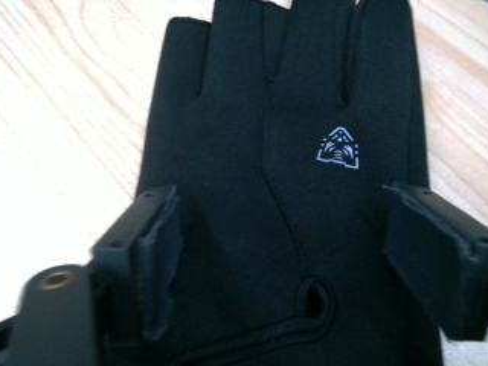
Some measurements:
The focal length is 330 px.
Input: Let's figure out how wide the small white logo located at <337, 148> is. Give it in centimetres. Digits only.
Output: 1.1
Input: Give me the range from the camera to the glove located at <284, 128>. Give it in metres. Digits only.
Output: 0.104
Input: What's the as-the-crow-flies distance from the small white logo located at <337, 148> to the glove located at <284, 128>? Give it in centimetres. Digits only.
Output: 1.8
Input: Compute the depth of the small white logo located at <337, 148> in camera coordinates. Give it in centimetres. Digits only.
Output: 10.1
